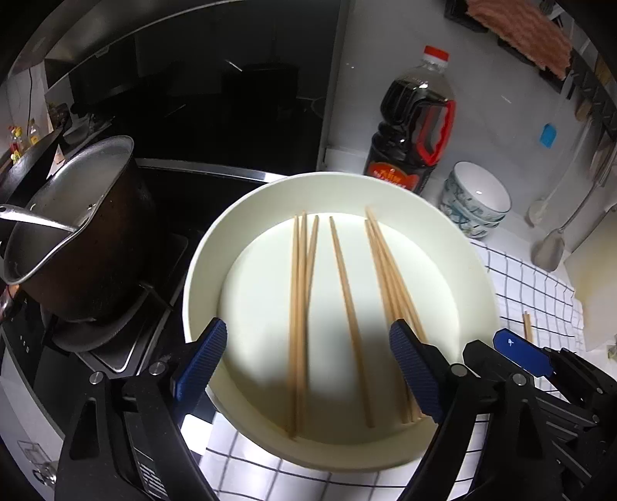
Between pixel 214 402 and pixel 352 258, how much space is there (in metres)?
0.20

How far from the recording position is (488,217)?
27.4cm

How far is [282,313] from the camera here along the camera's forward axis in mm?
221

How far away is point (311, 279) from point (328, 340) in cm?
6.7

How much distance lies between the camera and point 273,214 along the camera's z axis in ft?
0.88

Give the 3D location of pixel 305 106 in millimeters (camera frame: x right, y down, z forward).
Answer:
(-4, -202, 270)

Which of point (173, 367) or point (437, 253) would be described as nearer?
point (173, 367)

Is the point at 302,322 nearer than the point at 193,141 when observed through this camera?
Yes

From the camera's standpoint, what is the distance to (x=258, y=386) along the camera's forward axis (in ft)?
0.58

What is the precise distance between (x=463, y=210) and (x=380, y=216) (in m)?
0.14

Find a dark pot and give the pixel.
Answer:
(85, 231)

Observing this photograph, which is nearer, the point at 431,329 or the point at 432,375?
the point at 432,375

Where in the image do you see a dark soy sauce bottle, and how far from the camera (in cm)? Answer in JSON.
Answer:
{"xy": [412, 127], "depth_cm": 24.5}

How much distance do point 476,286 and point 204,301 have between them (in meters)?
0.28

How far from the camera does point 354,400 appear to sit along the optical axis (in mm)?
178

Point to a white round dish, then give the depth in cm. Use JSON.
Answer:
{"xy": [208, 246], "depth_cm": 19.4}

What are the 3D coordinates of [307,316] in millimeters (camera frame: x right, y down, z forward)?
(-2, 56, 221)

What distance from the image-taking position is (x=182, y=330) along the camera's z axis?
0.22 m

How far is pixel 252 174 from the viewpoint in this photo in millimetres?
374

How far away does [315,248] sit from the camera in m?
0.27

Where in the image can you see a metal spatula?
(551, 246)
